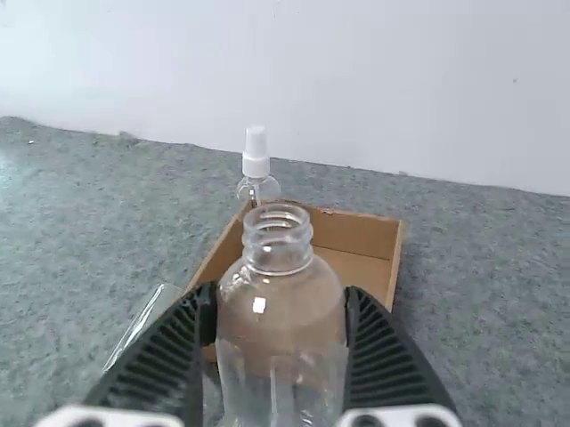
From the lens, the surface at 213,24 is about 49.3 centimetres away.
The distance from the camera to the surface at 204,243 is 44.4 centimetres.
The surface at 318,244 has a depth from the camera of 42.9 centimetres.
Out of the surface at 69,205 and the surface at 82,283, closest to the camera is the surface at 82,283.
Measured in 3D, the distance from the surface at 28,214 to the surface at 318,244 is 36.1 centimetres.
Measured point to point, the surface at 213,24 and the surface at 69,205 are 29.0 centimetres apart.
